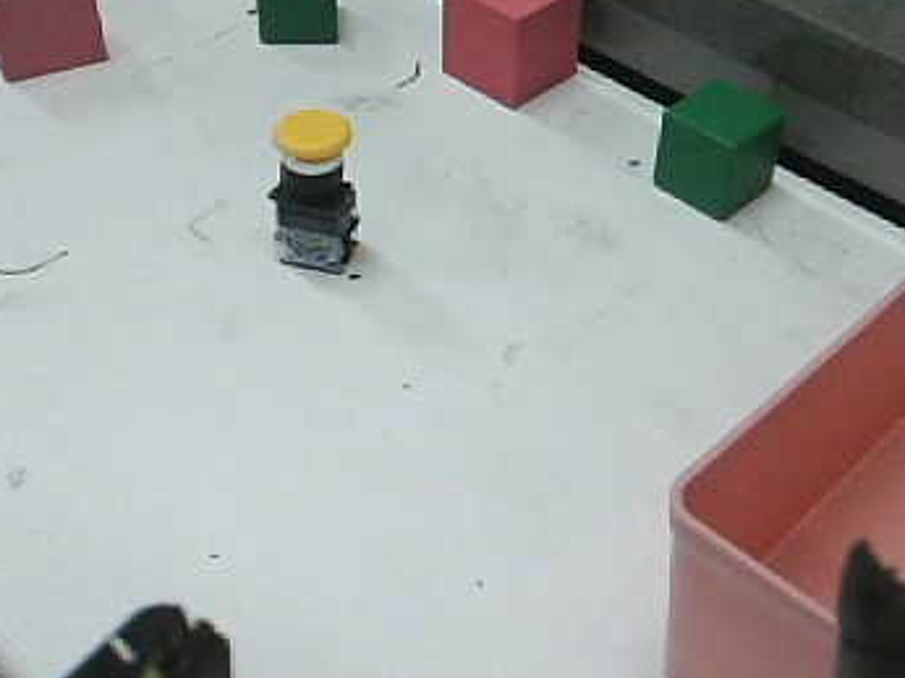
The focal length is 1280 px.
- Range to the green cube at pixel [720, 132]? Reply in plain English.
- From the viewpoint of this photo, the green cube at pixel [720, 132] is 67.3 cm away.
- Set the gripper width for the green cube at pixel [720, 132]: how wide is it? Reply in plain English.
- The green cube at pixel [720, 132] measures 6.9 cm across.
